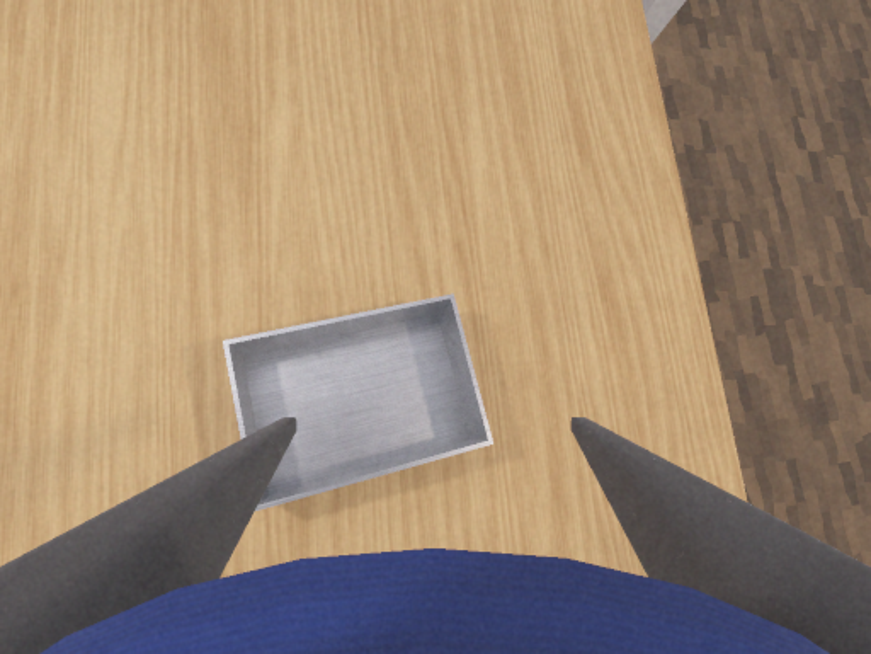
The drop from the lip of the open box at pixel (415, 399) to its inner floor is 49 millimetres.
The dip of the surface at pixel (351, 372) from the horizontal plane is 0 degrees.
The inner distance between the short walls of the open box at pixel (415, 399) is 149 millimetres.
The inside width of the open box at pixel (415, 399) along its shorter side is 100 millimetres.
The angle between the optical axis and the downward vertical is 16 degrees.
